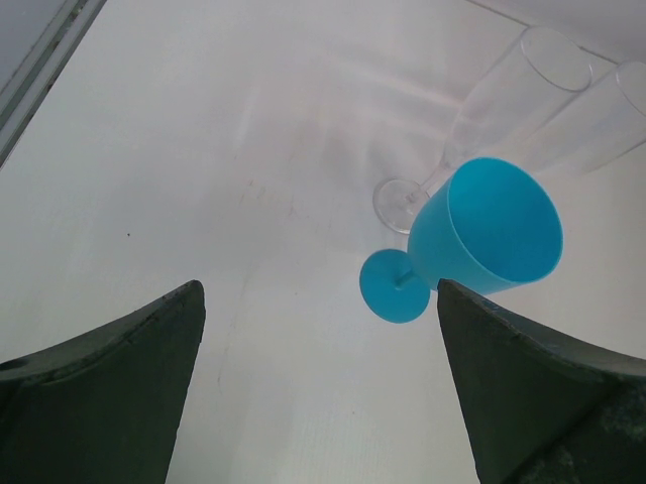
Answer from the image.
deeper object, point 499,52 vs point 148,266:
Point 499,52
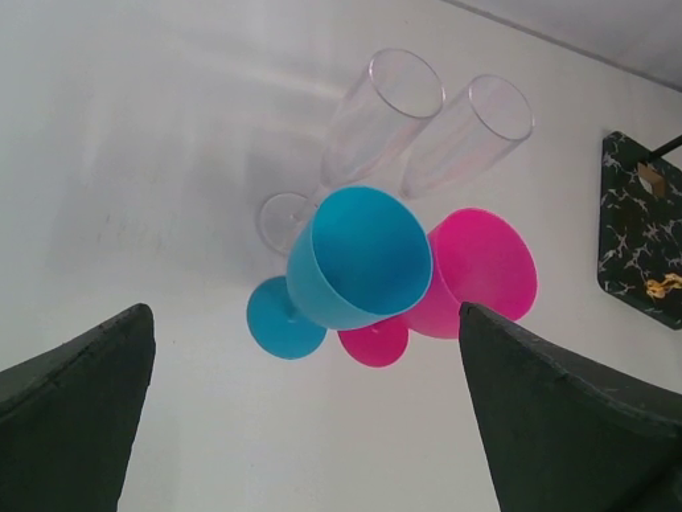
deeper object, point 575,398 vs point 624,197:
Point 624,197
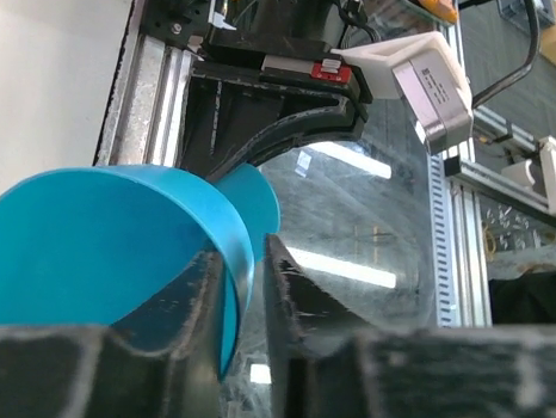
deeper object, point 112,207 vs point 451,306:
Point 451,306
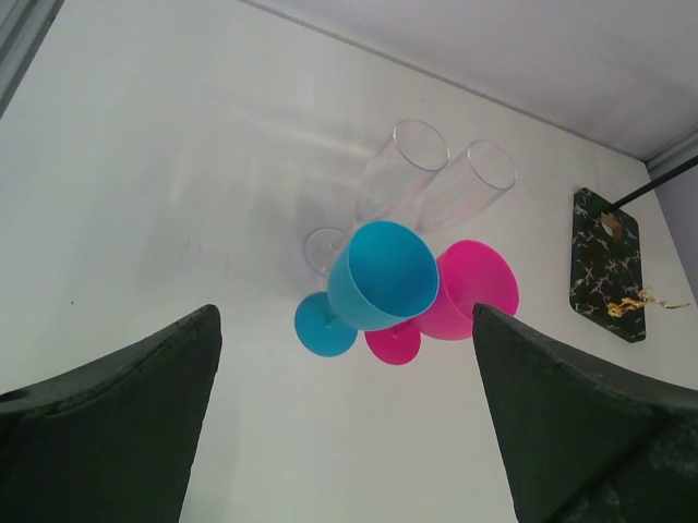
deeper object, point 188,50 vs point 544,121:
Point 544,121
